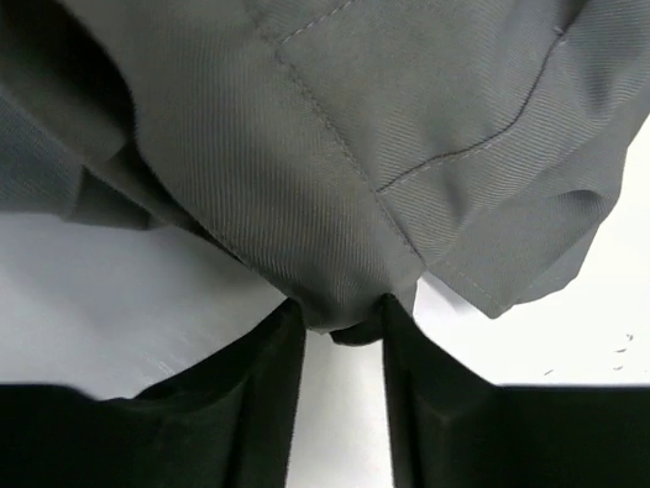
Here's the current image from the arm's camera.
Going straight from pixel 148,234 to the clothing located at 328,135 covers 5.6 cm.
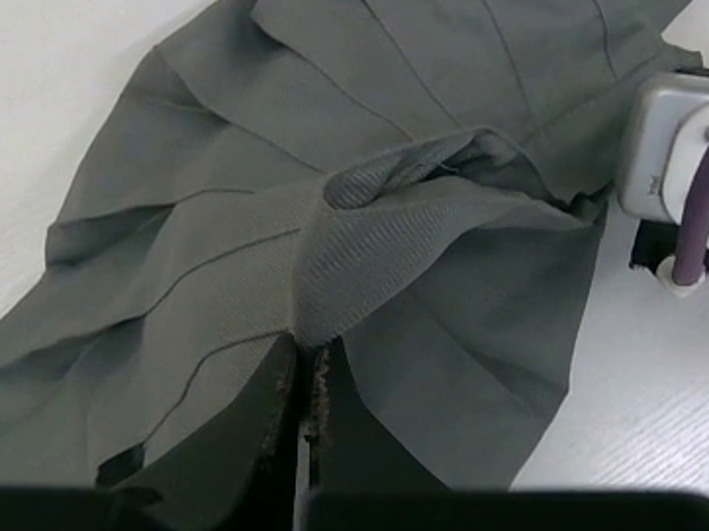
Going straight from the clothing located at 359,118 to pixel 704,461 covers 23.6 cm.
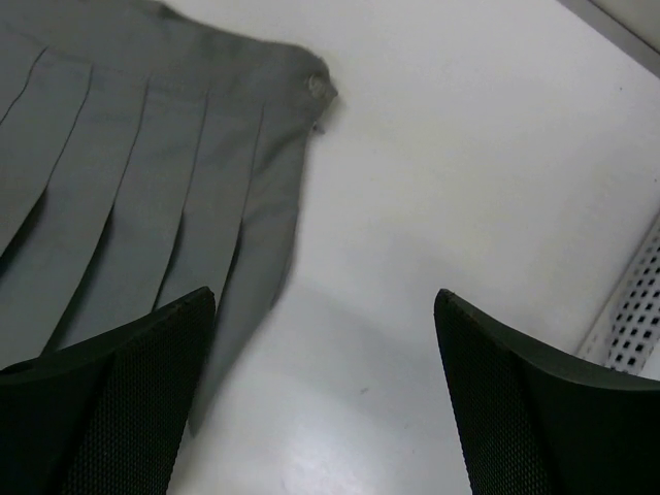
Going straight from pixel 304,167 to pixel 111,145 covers 13.9 cm.
